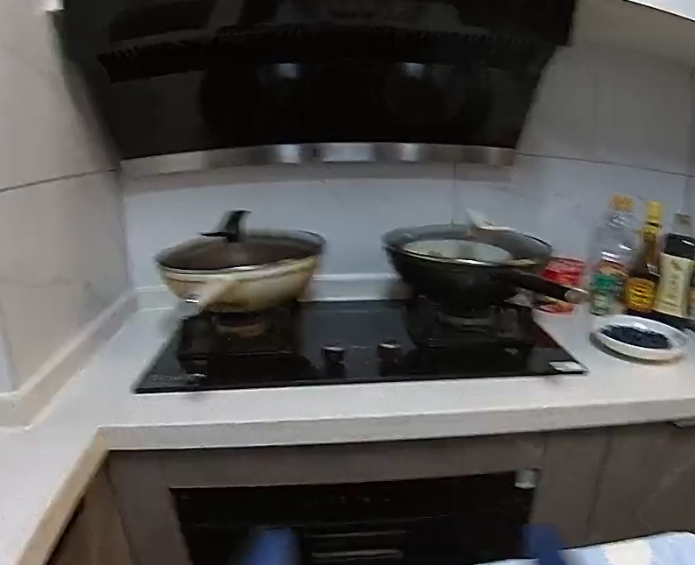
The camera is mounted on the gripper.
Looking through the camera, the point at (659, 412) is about 0.746 m away.
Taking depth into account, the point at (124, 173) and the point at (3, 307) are 0.574 m apart.
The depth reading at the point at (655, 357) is 0.869 m.
